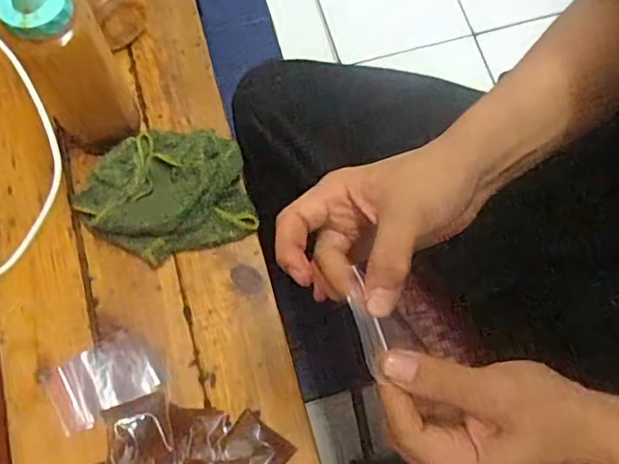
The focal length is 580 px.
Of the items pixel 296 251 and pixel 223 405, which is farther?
pixel 223 405

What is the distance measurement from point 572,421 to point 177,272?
43.4 cm

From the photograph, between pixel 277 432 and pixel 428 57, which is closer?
pixel 277 432

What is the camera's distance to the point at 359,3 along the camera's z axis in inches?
50.94

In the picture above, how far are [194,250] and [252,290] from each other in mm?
78

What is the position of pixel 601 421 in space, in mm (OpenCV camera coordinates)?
(158, 103, 316)

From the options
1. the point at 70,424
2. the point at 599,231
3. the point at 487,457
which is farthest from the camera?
the point at 70,424

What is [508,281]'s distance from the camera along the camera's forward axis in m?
0.477

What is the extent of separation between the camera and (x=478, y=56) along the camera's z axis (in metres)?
1.265

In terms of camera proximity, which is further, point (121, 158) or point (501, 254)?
point (121, 158)

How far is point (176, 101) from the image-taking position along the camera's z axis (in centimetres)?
70.0

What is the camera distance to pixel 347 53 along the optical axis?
3.979 feet

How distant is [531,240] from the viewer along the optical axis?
0.477 m

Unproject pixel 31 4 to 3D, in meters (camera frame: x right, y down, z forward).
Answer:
(-0.227, -0.185, 0.474)

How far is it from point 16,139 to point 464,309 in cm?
52.7

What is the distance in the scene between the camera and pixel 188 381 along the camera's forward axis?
597 mm

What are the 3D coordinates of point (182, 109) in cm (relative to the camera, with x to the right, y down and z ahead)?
(-15.3, -14.8, 70.1)

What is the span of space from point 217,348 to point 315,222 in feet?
1.026

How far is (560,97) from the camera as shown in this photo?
380 mm

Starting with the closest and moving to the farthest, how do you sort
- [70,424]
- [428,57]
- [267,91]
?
[70,424]
[267,91]
[428,57]

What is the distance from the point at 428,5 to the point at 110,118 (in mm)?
926

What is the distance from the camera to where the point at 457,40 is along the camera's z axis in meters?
1.255

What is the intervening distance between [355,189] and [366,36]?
1002mm
